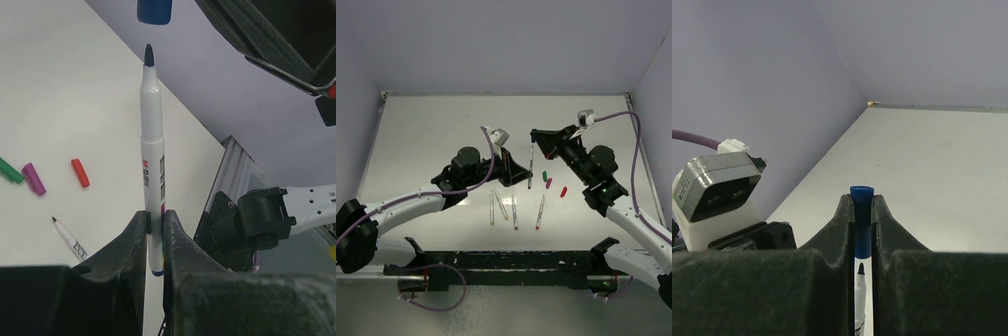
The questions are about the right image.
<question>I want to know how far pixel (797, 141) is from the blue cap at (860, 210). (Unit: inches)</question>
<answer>roughly 29.3in</answer>
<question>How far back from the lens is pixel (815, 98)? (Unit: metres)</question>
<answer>roughly 0.863m</answer>
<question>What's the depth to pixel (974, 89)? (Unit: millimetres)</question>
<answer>roughly 633mm</answer>
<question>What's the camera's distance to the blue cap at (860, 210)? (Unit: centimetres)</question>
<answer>roughly 13.0cm</answer>
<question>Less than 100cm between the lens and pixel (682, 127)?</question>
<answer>yes</answer>
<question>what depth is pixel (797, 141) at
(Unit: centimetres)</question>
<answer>roughly 85.5cm</answer>
